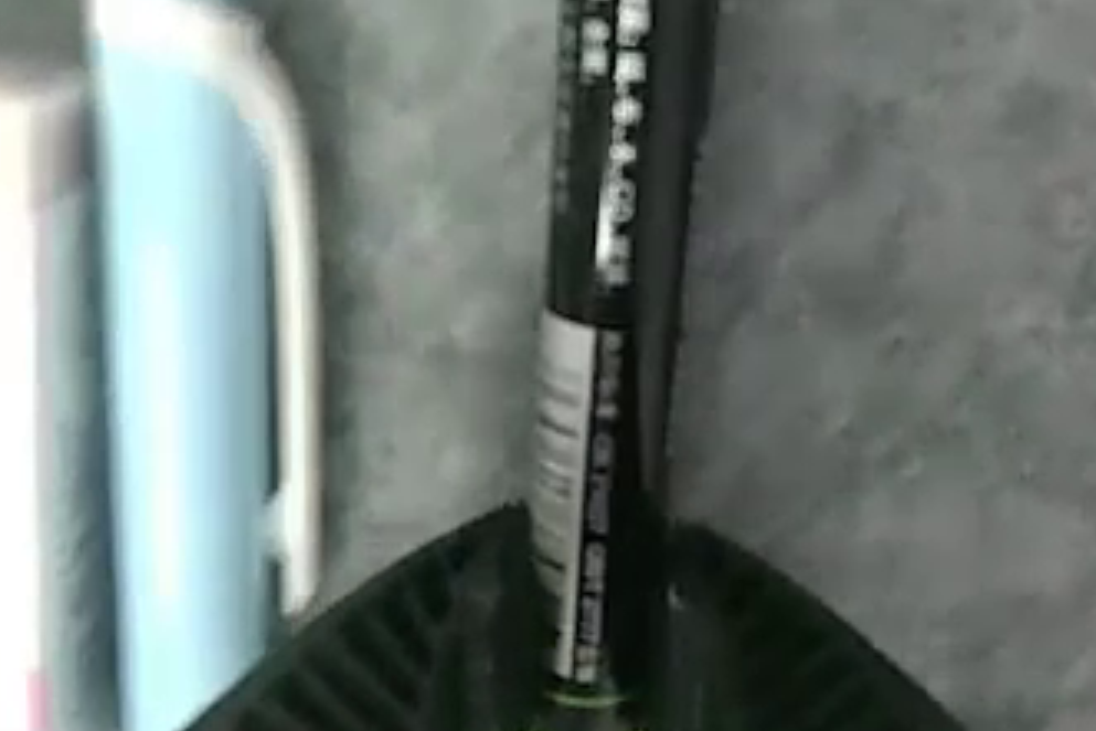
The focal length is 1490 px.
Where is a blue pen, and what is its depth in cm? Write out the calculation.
Pixel: (193, 299)
Opposite edges: (103, 294), (315, 284)
Size in pixels = √((315 − 103)² + (294 − 284)²) = 212 px
Actual size ≈ 1.4 cm
Distance from the camera = focal length × actual size ÷ size in pixels = 1490 × 1.4 ÷ 212 = 9.8 cm
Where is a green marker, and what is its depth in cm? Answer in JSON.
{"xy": [647, 133], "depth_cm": 9.8}
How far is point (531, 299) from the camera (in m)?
0.113
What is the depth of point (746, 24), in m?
0.106
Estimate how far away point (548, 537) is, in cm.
11.1
